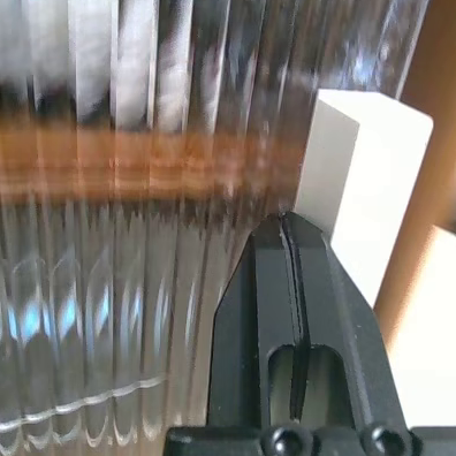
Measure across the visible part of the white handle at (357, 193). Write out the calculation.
Real size ≈ 2.3 cm
Endpoints: (300, 174), (405, 209)
Apparent size = √((405 - 300)² + (209 - 174)²) = 111 px
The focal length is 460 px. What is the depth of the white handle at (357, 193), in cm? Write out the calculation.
Distance from the camera = focal length · real size / apparent size = 460 · 2.3 / 111 = 9.5 cm
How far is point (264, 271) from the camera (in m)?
0.080
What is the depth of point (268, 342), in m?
0.070
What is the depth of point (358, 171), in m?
0.094
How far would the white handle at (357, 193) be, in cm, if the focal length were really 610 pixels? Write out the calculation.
Distance from the camera = focal length · real size / apparent size = 610 · 2.3 / 111 = 12.6 cm
